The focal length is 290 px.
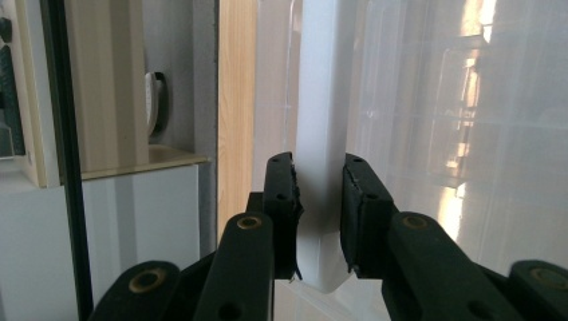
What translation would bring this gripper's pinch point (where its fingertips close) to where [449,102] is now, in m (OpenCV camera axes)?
(0.144, -0.056, 0.158)

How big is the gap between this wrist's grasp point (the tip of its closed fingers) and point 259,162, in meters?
0.348

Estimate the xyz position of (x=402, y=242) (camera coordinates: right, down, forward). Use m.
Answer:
(0.027, 0.019, 0.067)

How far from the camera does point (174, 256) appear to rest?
154.3cm

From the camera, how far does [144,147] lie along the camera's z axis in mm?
1358

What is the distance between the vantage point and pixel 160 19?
1764 millimetres

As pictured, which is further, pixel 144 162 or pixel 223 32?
pixel 144 162

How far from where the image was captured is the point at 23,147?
3.951 feet

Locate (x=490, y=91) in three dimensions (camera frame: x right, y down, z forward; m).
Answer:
(0.176, -0.058, 0.247)

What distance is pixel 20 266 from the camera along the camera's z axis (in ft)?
3.587

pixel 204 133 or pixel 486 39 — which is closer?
pixel 486 39

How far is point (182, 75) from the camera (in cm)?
167.3

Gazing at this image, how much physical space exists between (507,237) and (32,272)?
150.6 cm

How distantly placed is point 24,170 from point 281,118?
1399mm

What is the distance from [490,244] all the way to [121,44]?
4.657ft

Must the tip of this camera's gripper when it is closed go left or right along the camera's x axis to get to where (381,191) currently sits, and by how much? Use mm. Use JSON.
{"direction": "right", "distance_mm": 18}

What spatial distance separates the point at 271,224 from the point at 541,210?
0.872ft

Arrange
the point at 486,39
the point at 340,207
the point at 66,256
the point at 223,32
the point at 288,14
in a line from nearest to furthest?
the point at 340,207, the point at 486,39, the point at 288,14, the point at 223,32, the point at 66,256

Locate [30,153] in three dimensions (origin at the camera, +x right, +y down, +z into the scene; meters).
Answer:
(-1.003, -0.026, 1.138)

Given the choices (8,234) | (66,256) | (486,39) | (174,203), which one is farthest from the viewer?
(174,203)

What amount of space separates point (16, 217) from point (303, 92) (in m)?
1.399

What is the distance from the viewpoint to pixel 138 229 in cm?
137.7

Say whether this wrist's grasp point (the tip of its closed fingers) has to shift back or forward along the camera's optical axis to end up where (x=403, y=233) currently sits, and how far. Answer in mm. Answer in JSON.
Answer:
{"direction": "back", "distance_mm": 41}

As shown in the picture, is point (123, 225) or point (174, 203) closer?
point (123, 225)

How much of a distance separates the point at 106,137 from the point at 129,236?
46.9cm

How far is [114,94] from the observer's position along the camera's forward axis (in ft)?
4.051

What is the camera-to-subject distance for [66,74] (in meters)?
0.843
